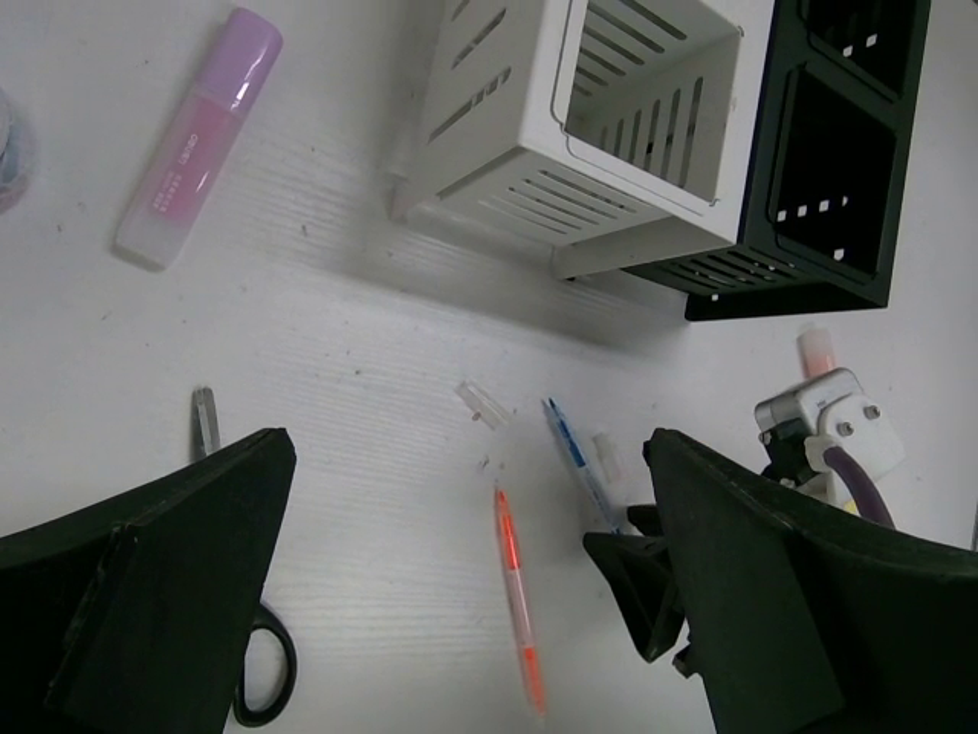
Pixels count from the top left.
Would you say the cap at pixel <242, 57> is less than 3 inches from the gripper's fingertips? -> No
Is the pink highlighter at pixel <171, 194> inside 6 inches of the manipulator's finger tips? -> No
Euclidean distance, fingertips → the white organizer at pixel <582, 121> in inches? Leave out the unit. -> 9.4
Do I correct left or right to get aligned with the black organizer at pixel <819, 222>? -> right
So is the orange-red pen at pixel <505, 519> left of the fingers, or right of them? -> right
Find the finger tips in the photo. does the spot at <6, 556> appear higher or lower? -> Lower
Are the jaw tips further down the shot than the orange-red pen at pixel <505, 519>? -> No
